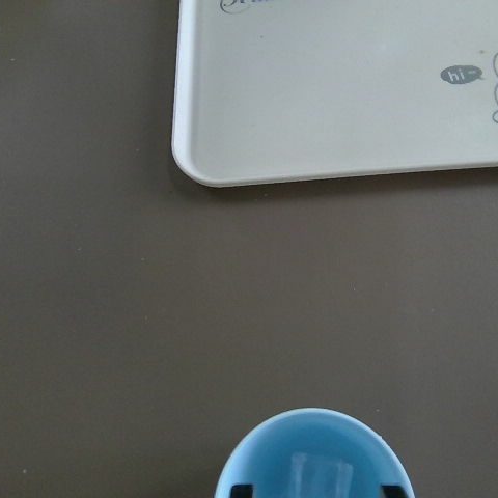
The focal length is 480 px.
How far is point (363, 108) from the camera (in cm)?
33.5
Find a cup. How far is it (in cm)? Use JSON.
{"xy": [254, 468], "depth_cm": 21.8}
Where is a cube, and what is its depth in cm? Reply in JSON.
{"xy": [317, 480], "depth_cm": 23.7}
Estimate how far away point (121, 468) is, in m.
0.266
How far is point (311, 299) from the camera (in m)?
0.291
